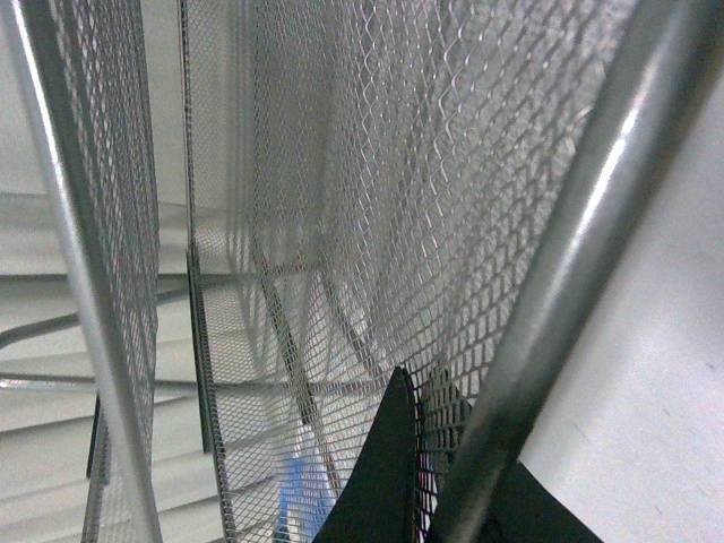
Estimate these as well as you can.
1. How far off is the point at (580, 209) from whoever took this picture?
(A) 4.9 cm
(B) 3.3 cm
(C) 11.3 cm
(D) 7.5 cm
(D) 7.5 cm
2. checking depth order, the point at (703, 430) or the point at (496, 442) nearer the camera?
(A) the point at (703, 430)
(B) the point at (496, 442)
(B) the point at (496, 442)
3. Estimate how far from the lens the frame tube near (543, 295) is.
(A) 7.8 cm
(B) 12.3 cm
(A) 7.8 cm
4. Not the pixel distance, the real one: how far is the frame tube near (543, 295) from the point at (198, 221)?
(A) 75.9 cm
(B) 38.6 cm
(B) 38.6 cm
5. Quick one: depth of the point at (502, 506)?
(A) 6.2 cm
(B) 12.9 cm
(A) 6.2 cm
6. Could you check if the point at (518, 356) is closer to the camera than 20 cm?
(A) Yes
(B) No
(A) Yes
